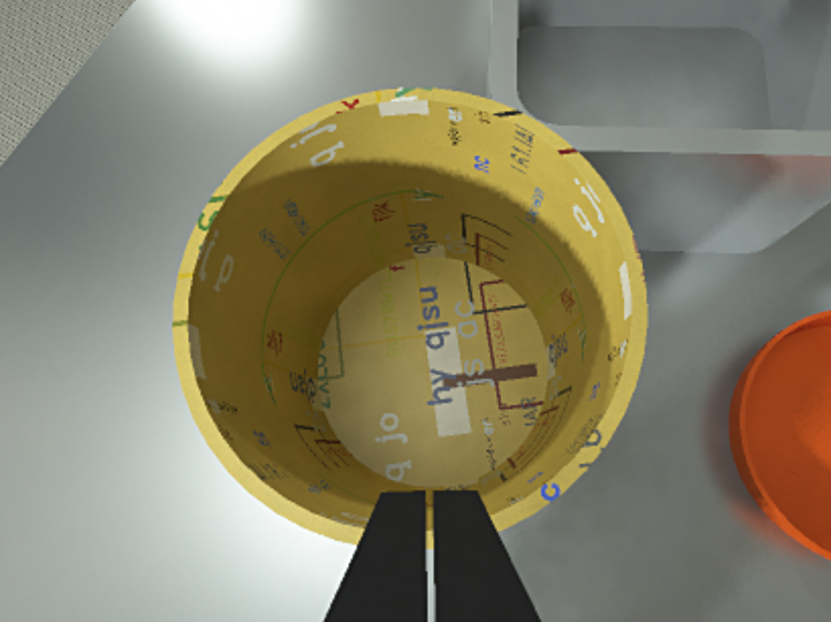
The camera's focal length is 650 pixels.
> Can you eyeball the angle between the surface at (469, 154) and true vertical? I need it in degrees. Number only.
1
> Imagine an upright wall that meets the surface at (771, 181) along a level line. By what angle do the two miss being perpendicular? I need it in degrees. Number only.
90
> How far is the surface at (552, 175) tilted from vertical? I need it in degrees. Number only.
0
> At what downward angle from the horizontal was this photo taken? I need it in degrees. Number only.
76
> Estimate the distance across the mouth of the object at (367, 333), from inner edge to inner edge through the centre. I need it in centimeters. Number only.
11.1
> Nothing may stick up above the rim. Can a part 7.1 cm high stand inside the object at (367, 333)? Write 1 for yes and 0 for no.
1
